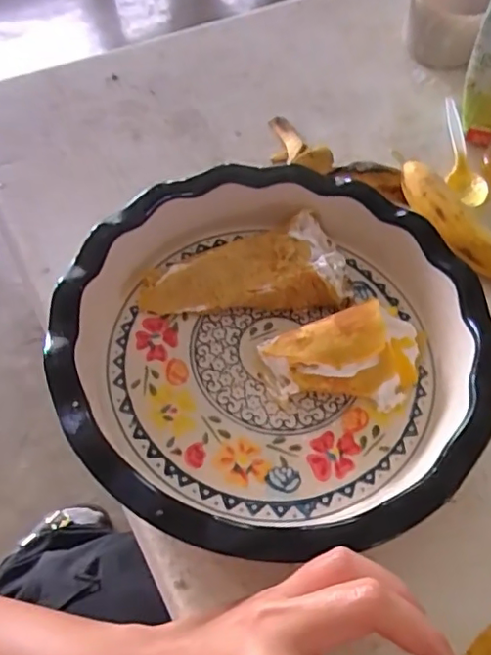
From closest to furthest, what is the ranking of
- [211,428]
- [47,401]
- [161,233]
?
1. [211,428]
2. [161,233]
3. [47,401]

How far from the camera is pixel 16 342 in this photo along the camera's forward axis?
1173 millimetres

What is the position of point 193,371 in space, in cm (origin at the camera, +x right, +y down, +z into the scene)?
(-3.3, 2.8, 35.4)

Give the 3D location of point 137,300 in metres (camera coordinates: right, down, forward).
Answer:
(-0.073, -0.018, 0.377)

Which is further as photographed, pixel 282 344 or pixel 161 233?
pixel 161 233

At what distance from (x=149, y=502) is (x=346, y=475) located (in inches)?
4.51

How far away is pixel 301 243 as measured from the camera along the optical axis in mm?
384

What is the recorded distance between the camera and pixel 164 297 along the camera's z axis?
0.368m

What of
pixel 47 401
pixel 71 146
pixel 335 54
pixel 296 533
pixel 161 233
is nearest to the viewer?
pixel 296 533

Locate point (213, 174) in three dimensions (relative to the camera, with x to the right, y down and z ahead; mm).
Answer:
(-22, -108, 393)

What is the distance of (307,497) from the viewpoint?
1.038ft

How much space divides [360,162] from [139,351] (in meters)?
0.245

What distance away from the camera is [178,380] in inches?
13.76

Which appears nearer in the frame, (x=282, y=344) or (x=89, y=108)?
(x=282, y=344)

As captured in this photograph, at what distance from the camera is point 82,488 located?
101.1 cm

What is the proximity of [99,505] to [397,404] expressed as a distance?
2.546 ft

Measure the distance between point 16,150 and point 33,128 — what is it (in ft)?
0.086

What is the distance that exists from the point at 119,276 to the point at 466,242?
0.801 ft

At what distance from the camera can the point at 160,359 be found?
357 millimetres

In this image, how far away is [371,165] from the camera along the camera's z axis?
0.451 meters

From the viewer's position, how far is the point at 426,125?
0.492 m

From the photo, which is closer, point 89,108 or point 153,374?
point 153,374
